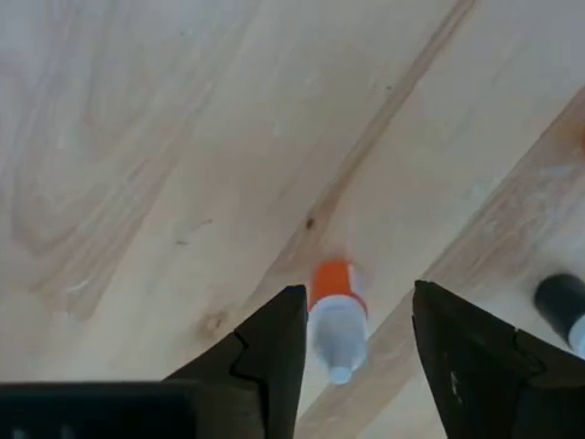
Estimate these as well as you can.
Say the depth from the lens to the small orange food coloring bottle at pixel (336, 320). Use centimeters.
11.4 cm
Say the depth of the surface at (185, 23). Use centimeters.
12.1 cm
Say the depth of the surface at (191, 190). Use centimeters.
14.0 cm
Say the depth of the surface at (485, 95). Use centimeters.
12.1 cm
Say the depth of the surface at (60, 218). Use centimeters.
15.1 cm
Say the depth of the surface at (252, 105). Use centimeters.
12.7 cm
